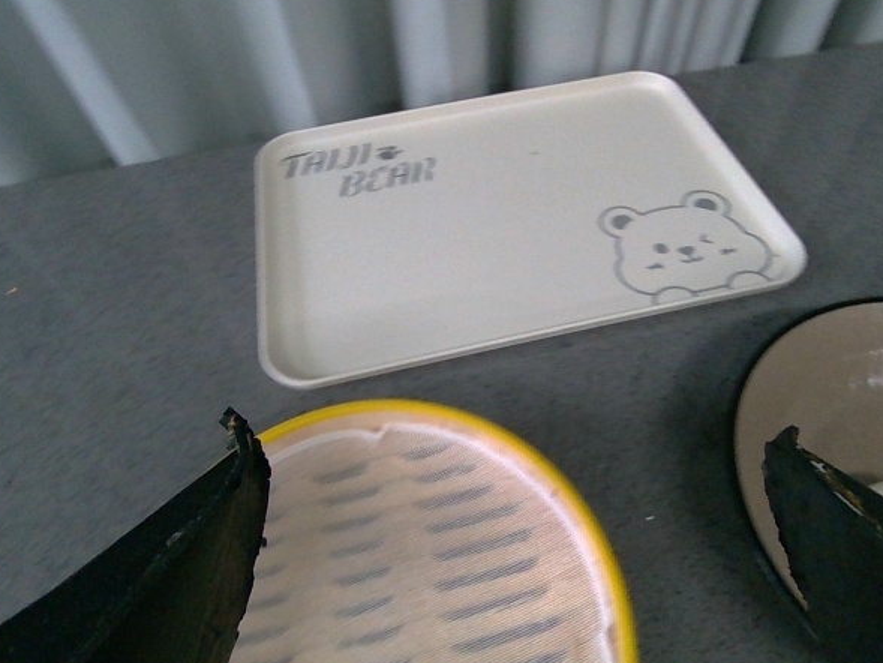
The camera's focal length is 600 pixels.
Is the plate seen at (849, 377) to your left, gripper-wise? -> nope
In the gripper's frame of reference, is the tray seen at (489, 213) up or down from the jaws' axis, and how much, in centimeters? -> 8.9 down
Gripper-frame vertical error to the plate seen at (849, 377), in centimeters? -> 11.8 down
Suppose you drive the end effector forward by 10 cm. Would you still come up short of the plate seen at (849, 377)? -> yep
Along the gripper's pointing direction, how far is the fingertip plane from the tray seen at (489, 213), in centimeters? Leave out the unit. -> 39.4
